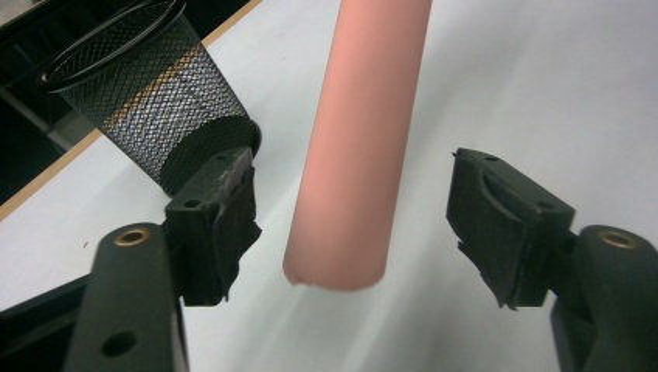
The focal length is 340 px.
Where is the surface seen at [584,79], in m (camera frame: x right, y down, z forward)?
(0.136, -0.057, 0.177)

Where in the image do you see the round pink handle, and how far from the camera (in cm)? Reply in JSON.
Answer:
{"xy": [360, 146], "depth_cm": 9.1}

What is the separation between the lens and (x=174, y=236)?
73 millimetres

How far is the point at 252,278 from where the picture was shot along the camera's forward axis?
6.66 inches

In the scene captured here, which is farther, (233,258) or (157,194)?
(157,194)

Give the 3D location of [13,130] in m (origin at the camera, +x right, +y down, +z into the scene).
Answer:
(-1.191, -0.208, 1.261)

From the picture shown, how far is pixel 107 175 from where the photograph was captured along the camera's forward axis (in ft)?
0.964

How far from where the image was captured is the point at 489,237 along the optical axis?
80 millimetres

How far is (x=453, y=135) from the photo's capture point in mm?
183

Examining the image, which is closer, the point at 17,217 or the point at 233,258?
the point at 233,258

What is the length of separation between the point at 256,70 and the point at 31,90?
1470mm

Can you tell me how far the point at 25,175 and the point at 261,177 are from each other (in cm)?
158.1

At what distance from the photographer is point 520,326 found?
117 mm

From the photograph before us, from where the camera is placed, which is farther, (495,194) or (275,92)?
(275,92)

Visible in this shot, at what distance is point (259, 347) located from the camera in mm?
144

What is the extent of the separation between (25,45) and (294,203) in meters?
1.751

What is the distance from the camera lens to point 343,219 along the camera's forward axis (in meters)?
0.090

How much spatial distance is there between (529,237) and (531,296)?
1.5cm
